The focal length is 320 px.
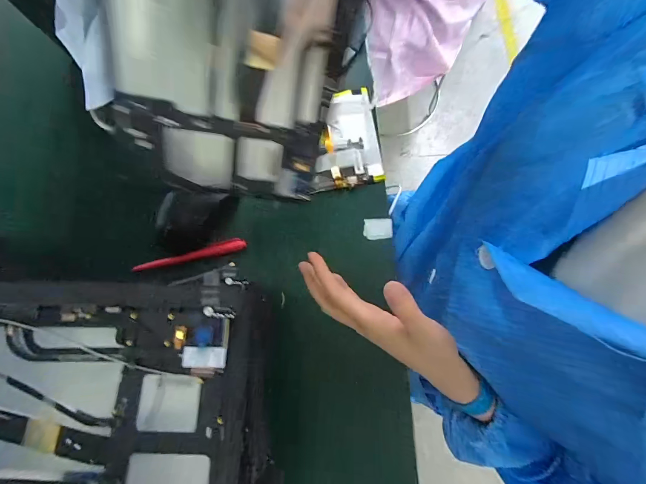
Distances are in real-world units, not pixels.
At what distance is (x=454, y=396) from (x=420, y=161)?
1083 millimetres

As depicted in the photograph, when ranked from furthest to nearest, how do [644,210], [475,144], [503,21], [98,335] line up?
[503,21] → [475,144] → [98,335] → [644,210]

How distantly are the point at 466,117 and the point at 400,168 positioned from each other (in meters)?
0.349

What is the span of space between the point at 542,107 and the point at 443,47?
0.702 m

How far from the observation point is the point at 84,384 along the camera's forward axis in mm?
174

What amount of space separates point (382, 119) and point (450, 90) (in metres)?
0.354

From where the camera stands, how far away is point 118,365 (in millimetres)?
175

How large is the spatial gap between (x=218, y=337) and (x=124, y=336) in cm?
5.3

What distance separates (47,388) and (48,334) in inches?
1.14

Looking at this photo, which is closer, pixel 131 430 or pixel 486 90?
pixel 131 430

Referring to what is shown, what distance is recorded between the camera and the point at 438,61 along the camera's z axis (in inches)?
32.46

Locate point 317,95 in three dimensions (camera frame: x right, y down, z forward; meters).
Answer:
(-0.004, -0.112, 0.244)

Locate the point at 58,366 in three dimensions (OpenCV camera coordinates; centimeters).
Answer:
(-14.7, 6.9, 17.8)

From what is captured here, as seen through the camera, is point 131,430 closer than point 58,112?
Yes

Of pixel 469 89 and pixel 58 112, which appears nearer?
pixel 58 112

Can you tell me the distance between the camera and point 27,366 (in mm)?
178

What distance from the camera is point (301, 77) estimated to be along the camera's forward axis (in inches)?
9.33

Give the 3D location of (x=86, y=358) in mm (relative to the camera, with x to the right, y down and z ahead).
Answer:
(-132, 65, 178)

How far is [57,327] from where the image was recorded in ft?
0.597

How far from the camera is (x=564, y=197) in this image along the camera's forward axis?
203mm

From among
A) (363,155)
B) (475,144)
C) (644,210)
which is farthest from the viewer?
(363,155)

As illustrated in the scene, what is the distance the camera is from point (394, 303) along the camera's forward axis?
0.742 ft

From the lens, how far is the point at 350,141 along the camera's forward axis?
1.295 ft
